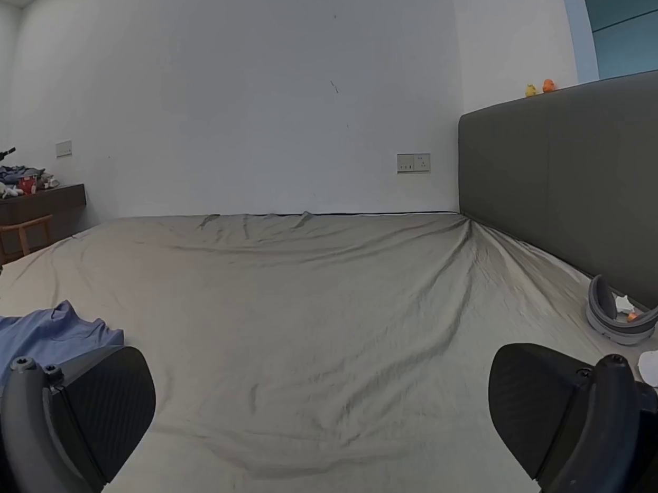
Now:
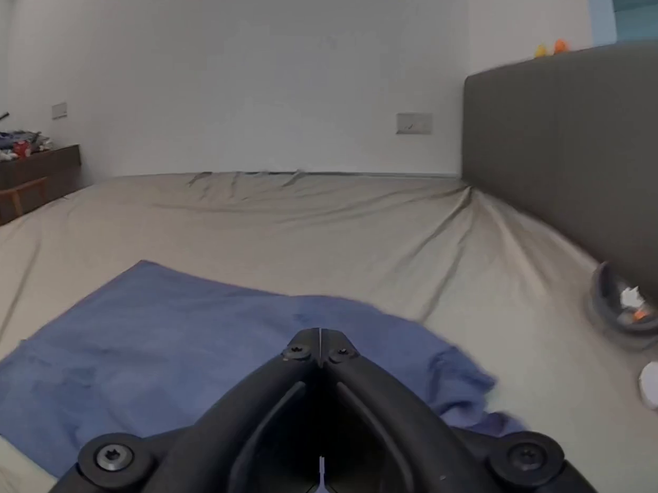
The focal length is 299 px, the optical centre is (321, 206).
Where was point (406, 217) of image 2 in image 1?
[416, 252]
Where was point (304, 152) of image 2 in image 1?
[309, 193]
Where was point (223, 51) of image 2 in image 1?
[230, 96]
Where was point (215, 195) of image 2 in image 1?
[230, 236]
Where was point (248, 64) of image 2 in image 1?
[254, 109]
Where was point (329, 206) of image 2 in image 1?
[342, 245]
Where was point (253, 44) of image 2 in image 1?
[259, 90]
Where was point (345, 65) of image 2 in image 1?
[347, 110]
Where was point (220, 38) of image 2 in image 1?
[226, 83]
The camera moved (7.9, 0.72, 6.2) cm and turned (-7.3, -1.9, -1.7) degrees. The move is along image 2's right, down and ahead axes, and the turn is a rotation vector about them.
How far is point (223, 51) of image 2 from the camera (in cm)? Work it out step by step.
Match in image 1: (230, 96)
Lens distortion: too large to triangulate
Depth by eye ≈ 130.9 cm
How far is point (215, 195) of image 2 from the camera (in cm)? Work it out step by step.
Match in image 1: (230, 236)
Lens distortion: small
With the camera's turn undone = (230, 236) rotated by (7.3, 1.9, 1.7) degrees = (241, 195)
Disparity in x = 241 - 215 = 26 px
Pixels from centre = 241 - 321 = -80 px
Depth = (focal length · move right - pixels from centre · move ahead) / disparity = (299 · 7.9 - (-80) · 6.2) / 26 = (2362.1 - (-496)) / 26 = 2858.1 / 26 = 109.9 cm
